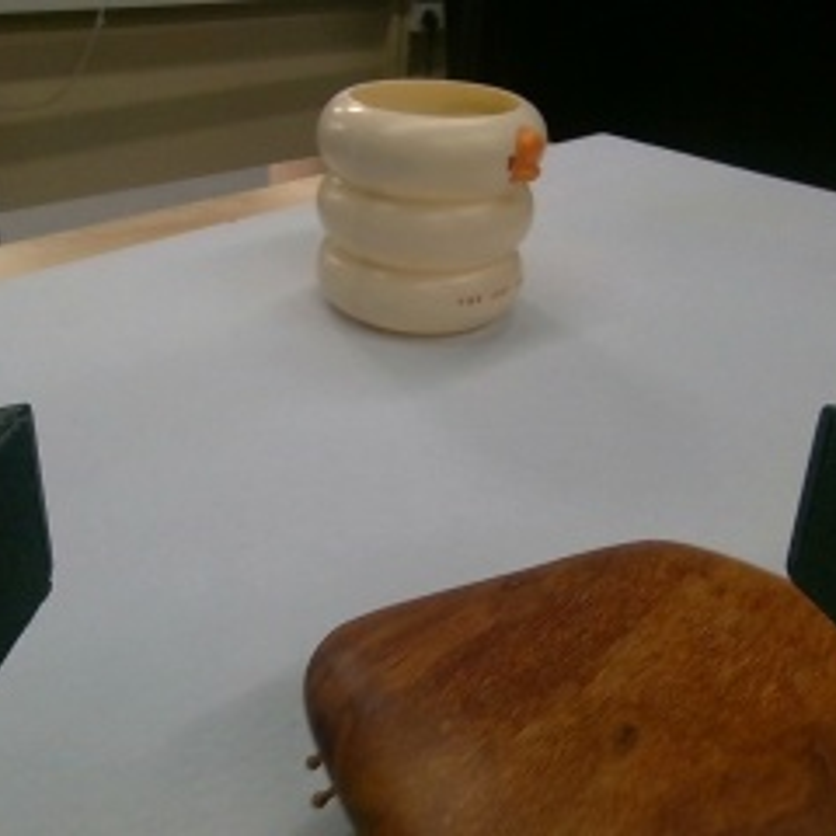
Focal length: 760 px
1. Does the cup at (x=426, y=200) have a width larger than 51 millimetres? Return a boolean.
true
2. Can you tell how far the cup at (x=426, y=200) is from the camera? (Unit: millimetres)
321 millimetres
